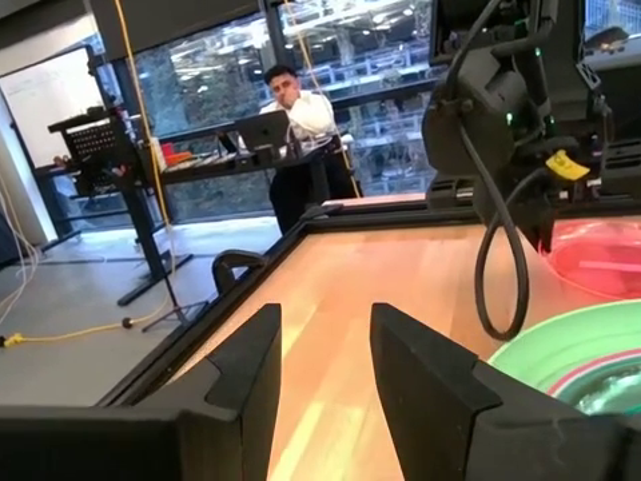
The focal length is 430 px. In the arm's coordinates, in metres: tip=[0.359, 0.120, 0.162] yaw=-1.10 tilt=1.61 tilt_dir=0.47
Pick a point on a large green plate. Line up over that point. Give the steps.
Large green plate: pixel (605, 329)
Going straight down, the gripper lands: below the image
Gap right in the image ≈ 0.175 m
Gap up in the image ≈ 0.150 m
Image right, in the arm's axes = (cos(yaw), sin(yaw)) = (cos(-1.10), sin(-1.10)) = (0.454, -0.891)
Image up, in the arm's axes = (-sin(yaw), cos(yaw)) = (0.891, 0.454)
Move = gap right × image right + gap up × image up = 0.175 × (0.454, -0.891) + 0.150 × (0.891, 0.454) = (0.213, -0.088) m
New position = tip + move = (0.359, 0.120) + (0.213, -0.088) = (0.572, 0.032) m
Distance to move = √(0.213² + (-0.088)²) = 0.230 m
Lined up already (within 0.02 m)? 0.230 ≥ 0.02, so no
